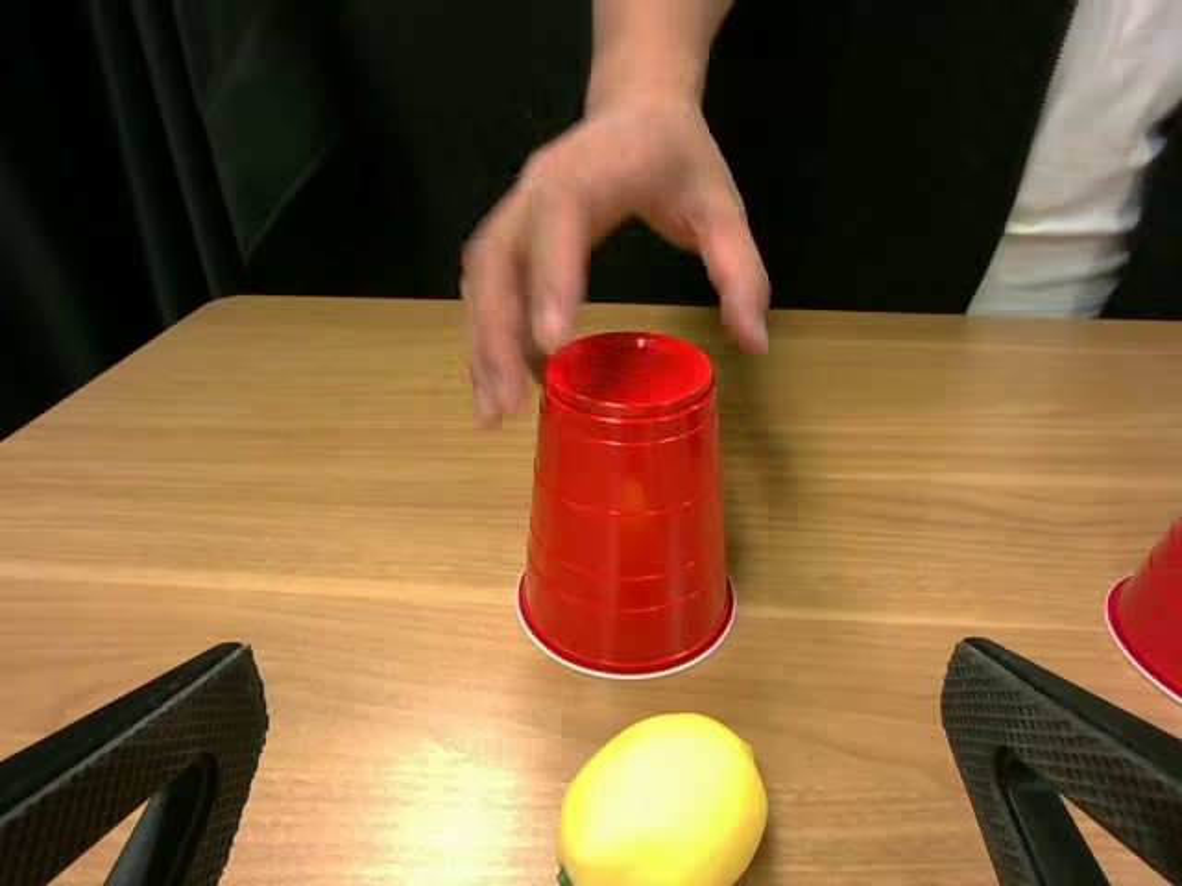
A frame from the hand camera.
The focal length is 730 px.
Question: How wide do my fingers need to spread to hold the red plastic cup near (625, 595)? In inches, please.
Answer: 2.8 inches

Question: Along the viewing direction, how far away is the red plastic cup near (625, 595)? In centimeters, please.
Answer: 26.8 centimeters

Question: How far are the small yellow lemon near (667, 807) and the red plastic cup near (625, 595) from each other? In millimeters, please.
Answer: 86 millimeters

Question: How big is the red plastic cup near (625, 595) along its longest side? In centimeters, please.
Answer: 13.4 centimeters

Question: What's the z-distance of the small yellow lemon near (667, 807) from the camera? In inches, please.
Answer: 7.6 inches

